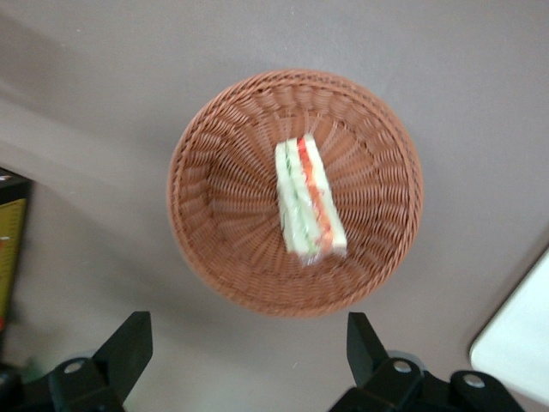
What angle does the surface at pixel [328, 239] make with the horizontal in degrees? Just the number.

42

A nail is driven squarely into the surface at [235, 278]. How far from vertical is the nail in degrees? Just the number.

56

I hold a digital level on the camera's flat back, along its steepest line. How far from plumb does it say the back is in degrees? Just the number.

74

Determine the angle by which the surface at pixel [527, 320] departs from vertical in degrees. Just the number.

89

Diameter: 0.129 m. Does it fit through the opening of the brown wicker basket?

yes

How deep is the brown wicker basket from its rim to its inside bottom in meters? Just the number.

0.043

